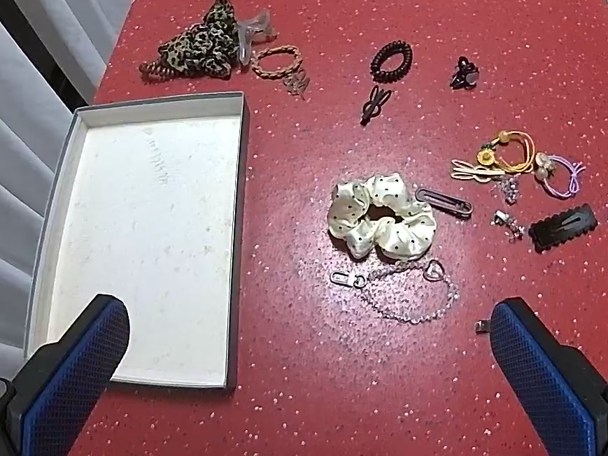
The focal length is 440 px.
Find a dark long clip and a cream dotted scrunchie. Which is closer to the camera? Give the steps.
Dark long clip: at (378, 98), depth ~ 46.6 cm
Cream dotted scrunchie: at (405, 238), depth ~ 37.0 cm
Depths: 37.0 < 46.6
Closer: cream dotted scrunchie
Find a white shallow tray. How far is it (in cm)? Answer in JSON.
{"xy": [145, 205], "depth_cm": 42.6}
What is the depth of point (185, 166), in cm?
44.4
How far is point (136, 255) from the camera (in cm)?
40.0
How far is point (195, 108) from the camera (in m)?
0.462
